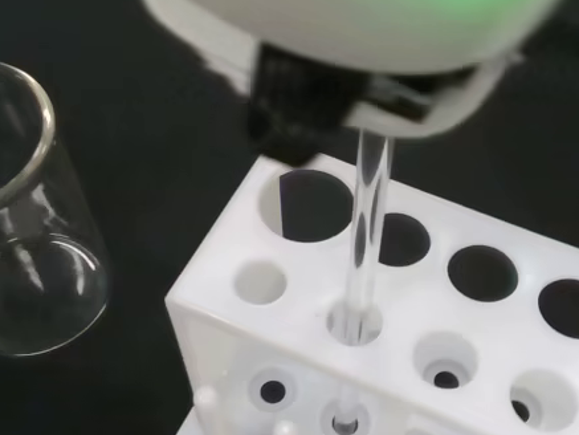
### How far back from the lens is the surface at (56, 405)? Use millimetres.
Somewhere near 317 millimeters.

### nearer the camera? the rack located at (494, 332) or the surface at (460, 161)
The closer one is the rack located at (494, 332).

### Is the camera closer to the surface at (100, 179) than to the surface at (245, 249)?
nope

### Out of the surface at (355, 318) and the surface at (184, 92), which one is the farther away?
The more distant is the surface at (184, 92).

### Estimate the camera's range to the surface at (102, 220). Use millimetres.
Somewhere near 367 millimeters.

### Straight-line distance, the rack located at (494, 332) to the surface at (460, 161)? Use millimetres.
That's roughly 154 millimeters.

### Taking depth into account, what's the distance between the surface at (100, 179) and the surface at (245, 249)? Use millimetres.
Close to 147 millimeters.

